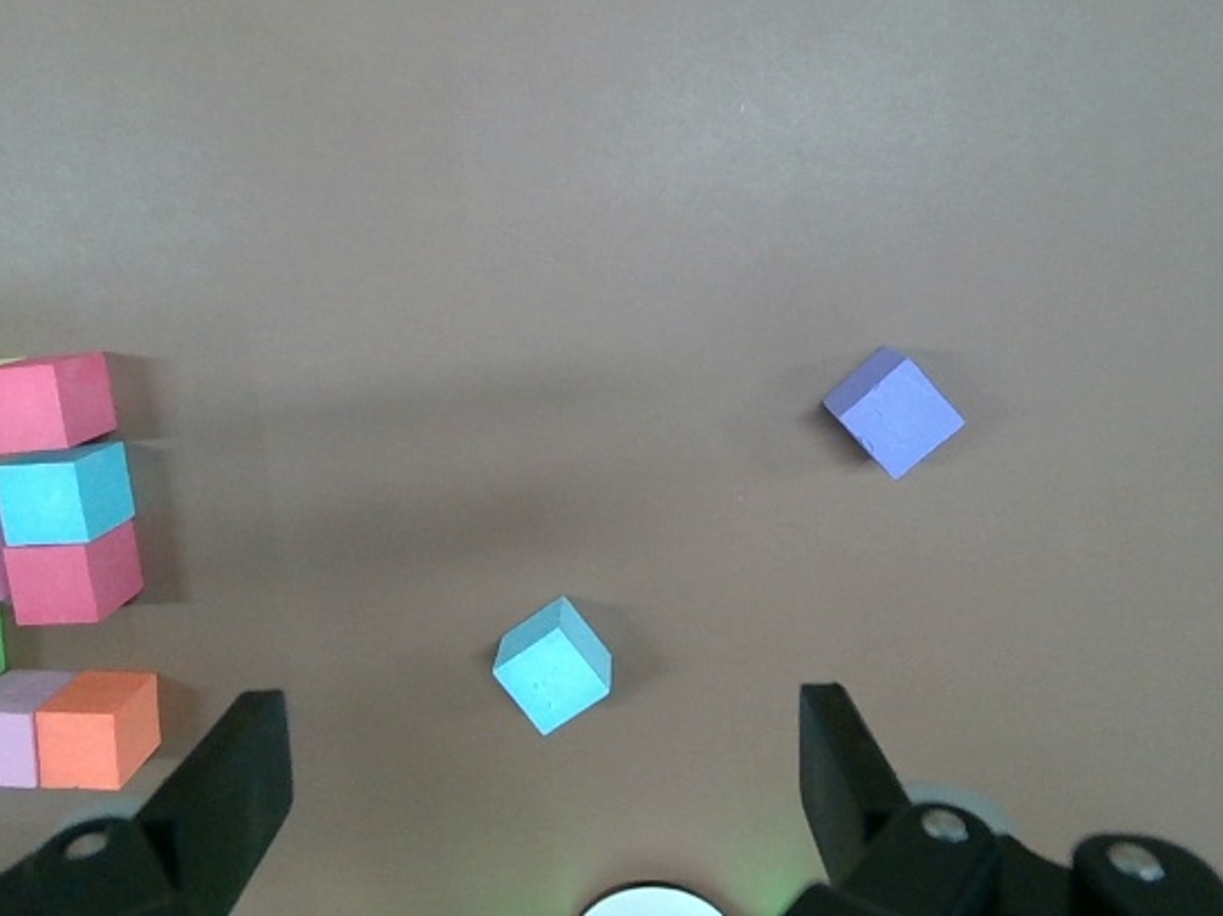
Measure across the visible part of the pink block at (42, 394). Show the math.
True size: about 6.2 cm
Opposite edges: (37, 360), (51, 448)
Size in pixels = sqrt((51 - 37)^2 + (448 - 360)^2) = 89 px
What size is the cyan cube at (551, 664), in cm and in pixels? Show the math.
True size: about 7.8 cm
Opposite edges: (520, 623), (586, 708)
Size in pixels = sqrt((586 - 520)^2 + (708 - 623)^2) = 108 px
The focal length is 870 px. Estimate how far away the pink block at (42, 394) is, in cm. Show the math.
Distance from the camera = focal length * true size / size in pixels = 870 * 6.2 / 89 = 60.6 cm
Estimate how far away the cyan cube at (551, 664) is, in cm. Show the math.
Distance from the camera = focal length * true size / size in pixels = 870 * 7.8 / 108 = 62.8 cm
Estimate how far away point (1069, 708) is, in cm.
65.8
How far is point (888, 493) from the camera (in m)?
0.634
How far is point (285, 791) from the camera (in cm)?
15.5
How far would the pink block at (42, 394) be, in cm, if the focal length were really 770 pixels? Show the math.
Distance from the camera = focal length * true size / size in pixels = 770 * 6.2 / 89 = 53.6 cm
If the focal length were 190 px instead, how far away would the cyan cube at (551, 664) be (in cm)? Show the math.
Distance from the camera = focal length * true size / size in pixels = 190 * 7.8 / 108 = 13.7 cm
